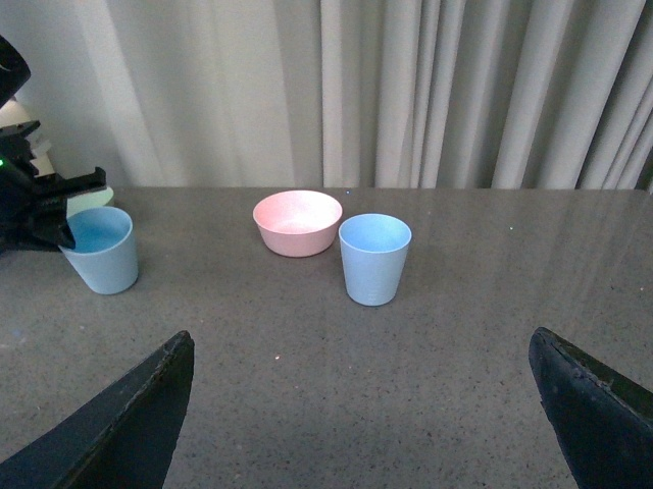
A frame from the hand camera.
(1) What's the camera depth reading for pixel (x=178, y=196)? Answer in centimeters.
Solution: 70.5
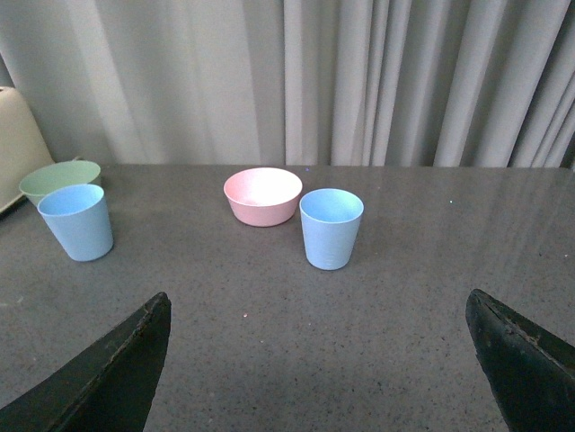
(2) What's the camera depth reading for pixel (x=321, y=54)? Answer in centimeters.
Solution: 60.1
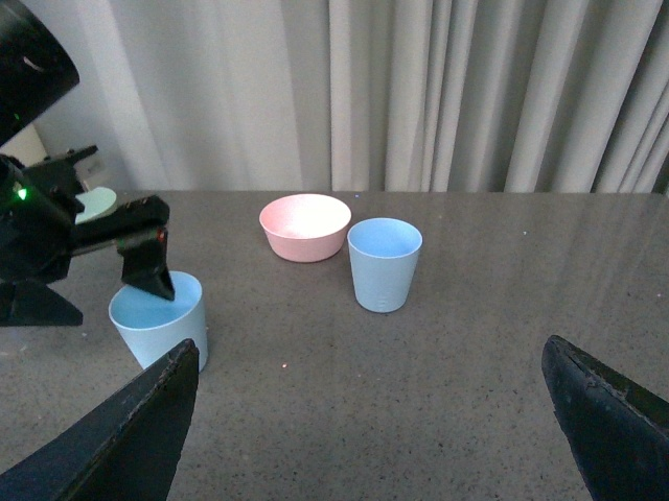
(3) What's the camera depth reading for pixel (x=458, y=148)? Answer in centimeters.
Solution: 68.3
